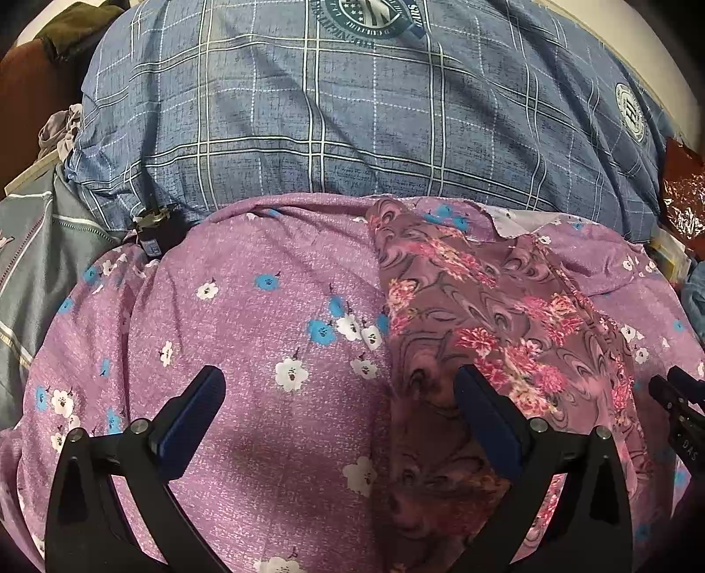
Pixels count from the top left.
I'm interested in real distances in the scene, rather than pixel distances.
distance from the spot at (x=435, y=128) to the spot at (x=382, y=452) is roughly 0.324 meters
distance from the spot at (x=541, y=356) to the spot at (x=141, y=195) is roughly 0.448 meters
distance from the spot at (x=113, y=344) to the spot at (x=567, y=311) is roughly 0.372 meters
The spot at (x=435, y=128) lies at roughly 0.266 meters from the camera.
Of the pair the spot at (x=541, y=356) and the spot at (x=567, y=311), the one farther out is the spot at (x=567, y=311).
